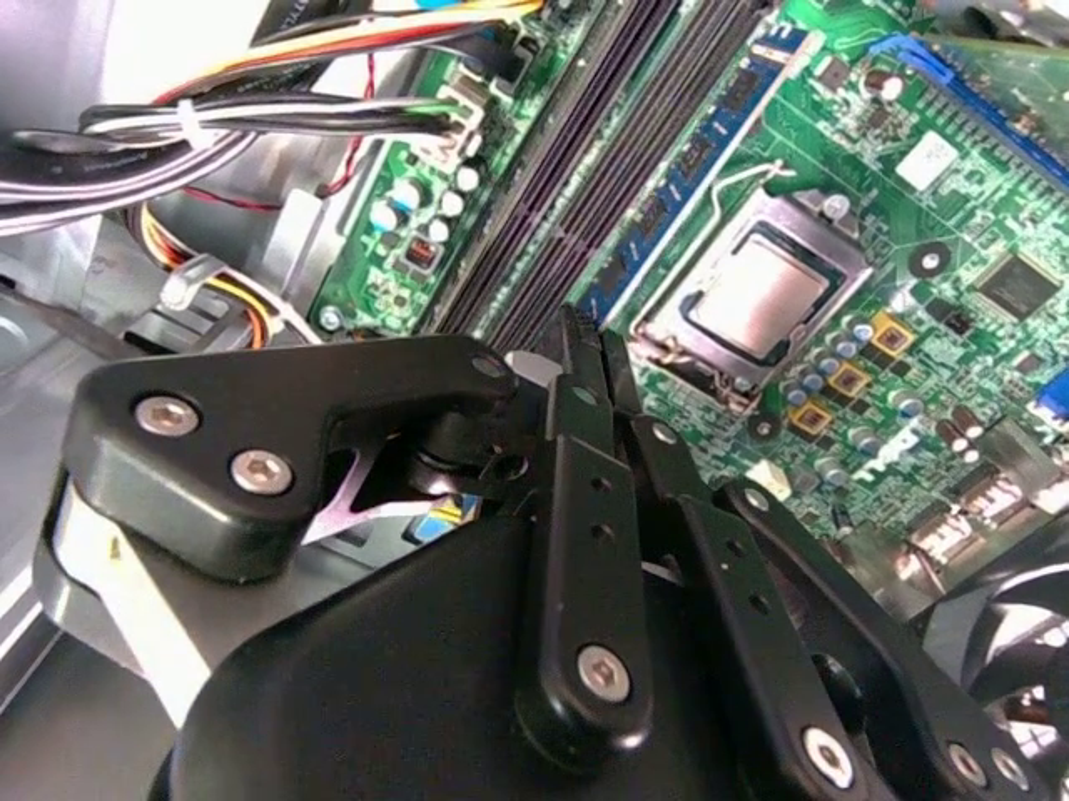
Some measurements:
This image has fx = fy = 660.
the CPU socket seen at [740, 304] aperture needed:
65mm
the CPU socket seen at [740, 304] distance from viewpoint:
205mm
